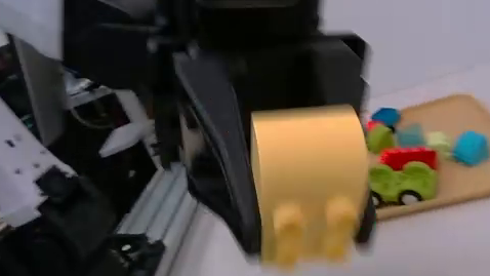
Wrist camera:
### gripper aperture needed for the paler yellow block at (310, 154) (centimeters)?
3

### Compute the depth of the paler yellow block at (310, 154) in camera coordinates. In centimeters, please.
11

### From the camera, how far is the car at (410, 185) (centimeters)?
48

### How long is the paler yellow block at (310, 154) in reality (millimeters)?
47

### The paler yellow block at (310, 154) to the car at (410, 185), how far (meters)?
0.41

